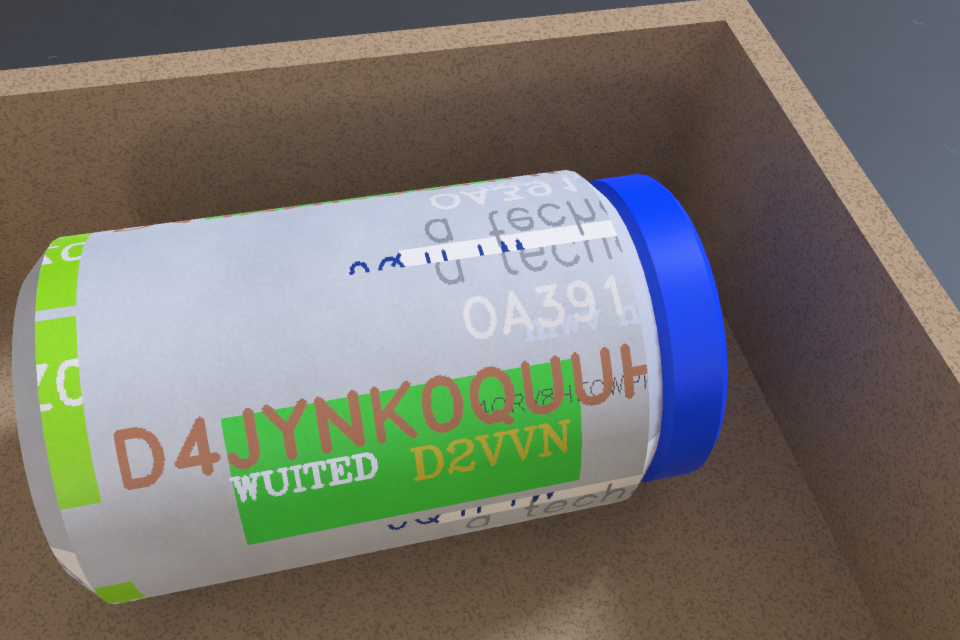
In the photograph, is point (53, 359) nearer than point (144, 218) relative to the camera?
Yes

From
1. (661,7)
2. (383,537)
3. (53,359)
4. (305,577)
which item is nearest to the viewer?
(53,359)

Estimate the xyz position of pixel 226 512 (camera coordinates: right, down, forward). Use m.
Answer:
(-0.048, 0.037, 0.176)

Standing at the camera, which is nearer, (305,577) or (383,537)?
(383,537)

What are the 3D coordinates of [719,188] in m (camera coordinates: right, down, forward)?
(0.071, -0.039, 0.273)

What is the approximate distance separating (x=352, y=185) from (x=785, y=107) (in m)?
0.121

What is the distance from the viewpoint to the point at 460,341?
0.180 m

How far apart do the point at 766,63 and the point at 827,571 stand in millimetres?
133

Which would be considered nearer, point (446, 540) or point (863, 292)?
point (863, 292)

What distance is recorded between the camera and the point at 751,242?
10.21 inches

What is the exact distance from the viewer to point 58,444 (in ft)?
0.544

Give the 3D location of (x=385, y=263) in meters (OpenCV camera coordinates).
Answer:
(-0.019, -0.011, 0.184)

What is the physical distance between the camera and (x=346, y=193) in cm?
27.2

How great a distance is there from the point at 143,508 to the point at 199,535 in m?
0.012

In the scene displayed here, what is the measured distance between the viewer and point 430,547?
0.234 m

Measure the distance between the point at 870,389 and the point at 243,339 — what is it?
142 millimetres

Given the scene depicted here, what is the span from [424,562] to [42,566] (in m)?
0.093

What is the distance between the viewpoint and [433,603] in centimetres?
22.5

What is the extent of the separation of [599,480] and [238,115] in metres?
0.132

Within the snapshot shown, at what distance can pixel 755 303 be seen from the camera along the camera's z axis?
0.861 feet

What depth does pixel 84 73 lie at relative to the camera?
0.226 meters

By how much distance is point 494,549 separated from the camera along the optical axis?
9.22 inches

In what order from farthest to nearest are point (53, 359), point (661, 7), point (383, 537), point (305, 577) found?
point (661, 7)
point (305, 577)
point (383, 537)
point (53, 359)
